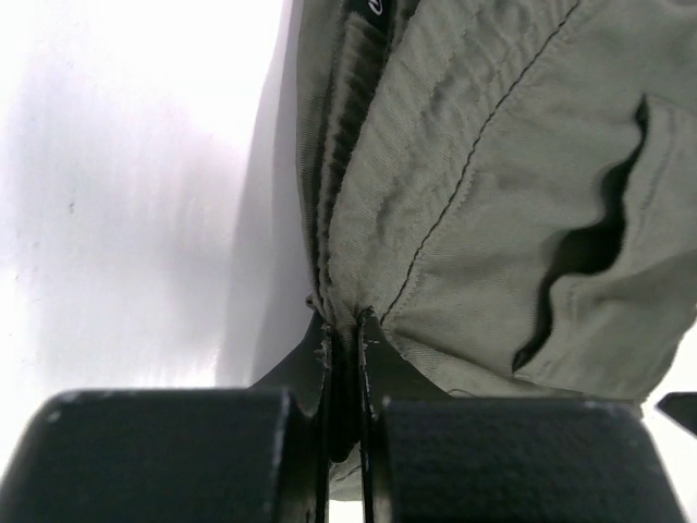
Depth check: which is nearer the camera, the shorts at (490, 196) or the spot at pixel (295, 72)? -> I'd say the spot at pixel (295, 72).
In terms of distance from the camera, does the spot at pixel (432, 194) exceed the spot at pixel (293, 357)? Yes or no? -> Yes.
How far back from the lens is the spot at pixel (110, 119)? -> Somewhere near 11.6 cm.
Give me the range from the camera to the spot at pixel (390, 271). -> 15.9 cm from the camera.
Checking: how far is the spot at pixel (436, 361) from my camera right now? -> It's about 18.2 cm away.
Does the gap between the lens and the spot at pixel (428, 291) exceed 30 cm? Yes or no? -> No.
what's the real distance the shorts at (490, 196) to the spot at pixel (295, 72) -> 9.5 cm
